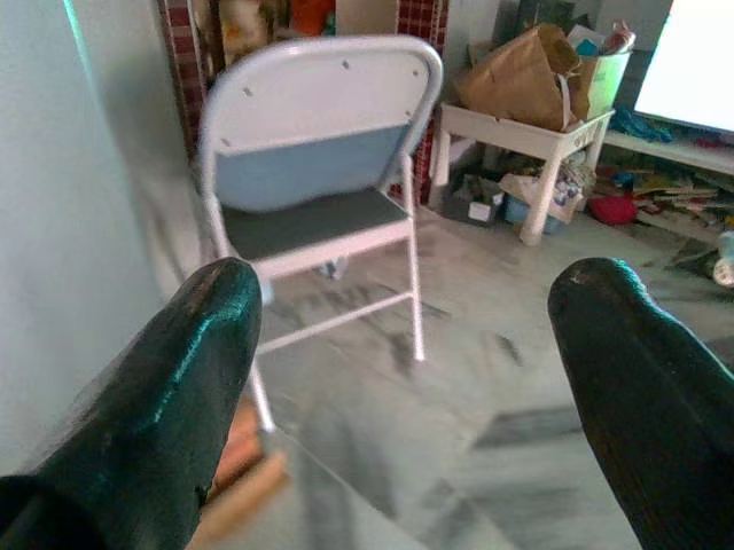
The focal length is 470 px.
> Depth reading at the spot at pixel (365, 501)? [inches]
32.7
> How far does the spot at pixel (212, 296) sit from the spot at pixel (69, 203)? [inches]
21.1
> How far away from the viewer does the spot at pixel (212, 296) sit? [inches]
3.2
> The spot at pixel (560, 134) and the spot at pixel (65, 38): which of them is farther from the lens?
spot at pixel (560, 134)
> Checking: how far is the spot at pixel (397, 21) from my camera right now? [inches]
58.8
